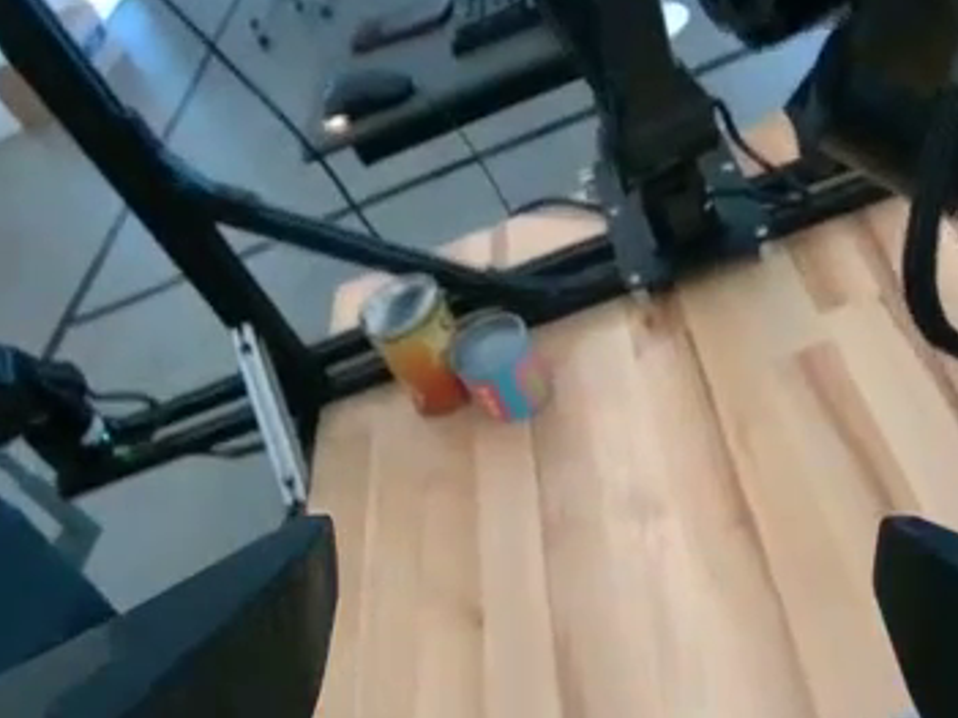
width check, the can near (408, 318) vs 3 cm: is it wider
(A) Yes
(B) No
(A) Yes
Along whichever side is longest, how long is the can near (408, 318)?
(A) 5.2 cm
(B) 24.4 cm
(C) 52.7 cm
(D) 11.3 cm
(D) 11.3 cm
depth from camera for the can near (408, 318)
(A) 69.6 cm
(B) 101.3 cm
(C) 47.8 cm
(A) 69.6 cm
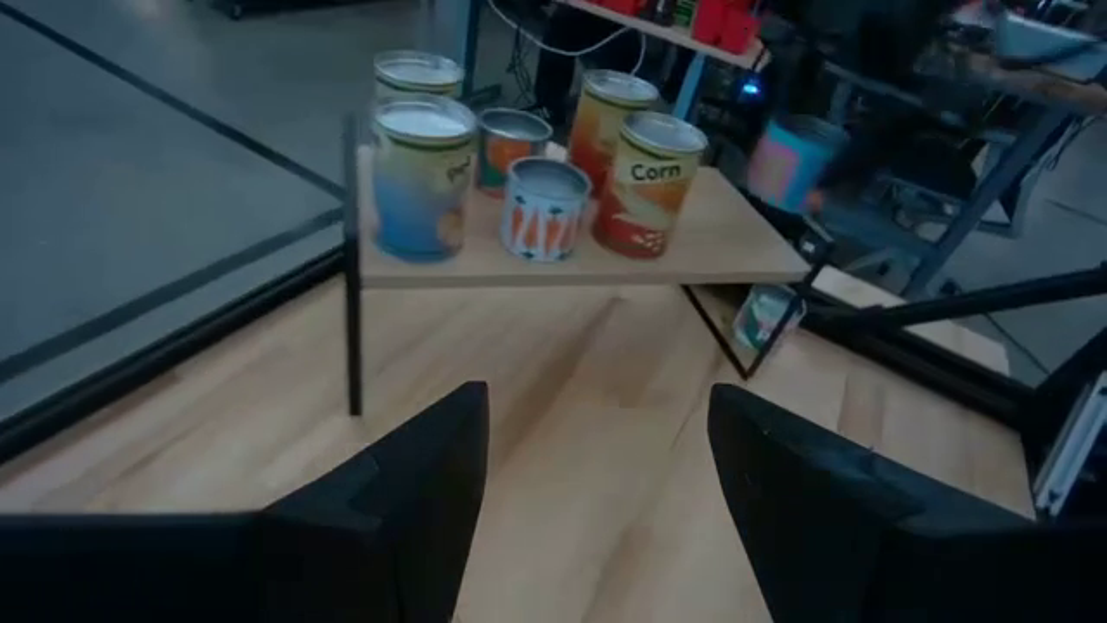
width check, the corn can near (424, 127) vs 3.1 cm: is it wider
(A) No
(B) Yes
(B) Yes
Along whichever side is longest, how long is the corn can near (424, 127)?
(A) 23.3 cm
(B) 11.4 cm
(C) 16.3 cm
(B) 11.4 cm
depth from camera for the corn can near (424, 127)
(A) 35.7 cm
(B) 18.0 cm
(A) 35.7 cm
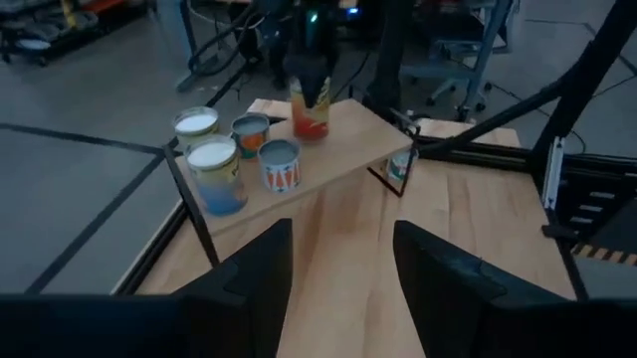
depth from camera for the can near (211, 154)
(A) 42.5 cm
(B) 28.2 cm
(A) 42.5 cm
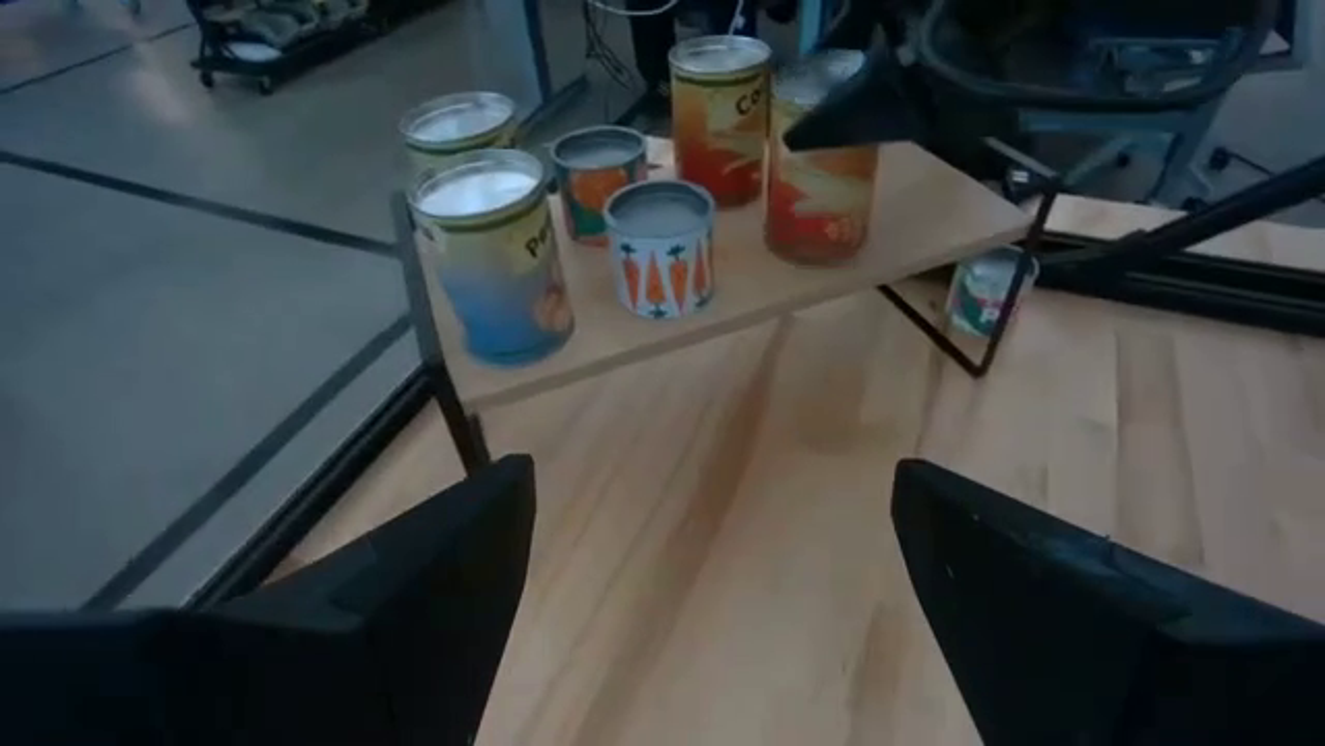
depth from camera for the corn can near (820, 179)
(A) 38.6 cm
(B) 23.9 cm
(A) 38.6 cm
